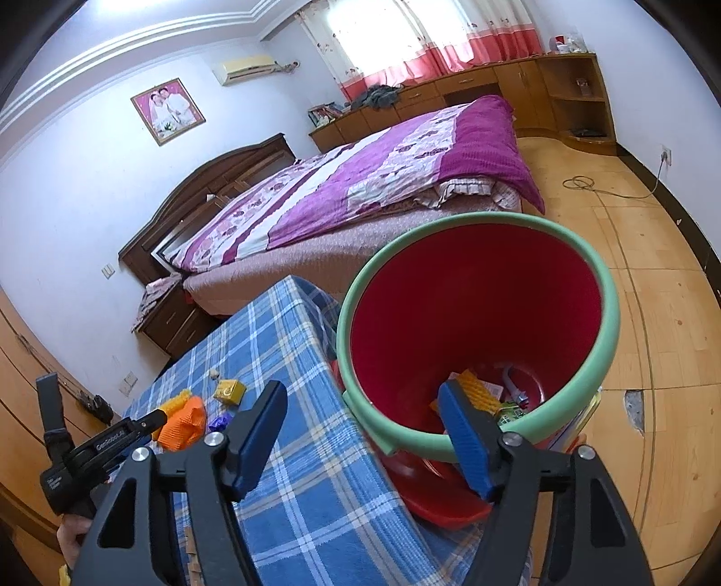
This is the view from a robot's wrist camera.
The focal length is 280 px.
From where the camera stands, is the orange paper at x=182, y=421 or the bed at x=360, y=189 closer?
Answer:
The orange paper.
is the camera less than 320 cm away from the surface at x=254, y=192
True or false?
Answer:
True.
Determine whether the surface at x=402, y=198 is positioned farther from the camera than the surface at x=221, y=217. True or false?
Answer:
False.
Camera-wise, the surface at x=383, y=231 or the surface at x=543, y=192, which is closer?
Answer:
The surface at x=383, y=231.
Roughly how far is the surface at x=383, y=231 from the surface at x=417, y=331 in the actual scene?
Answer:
39.6 cm.
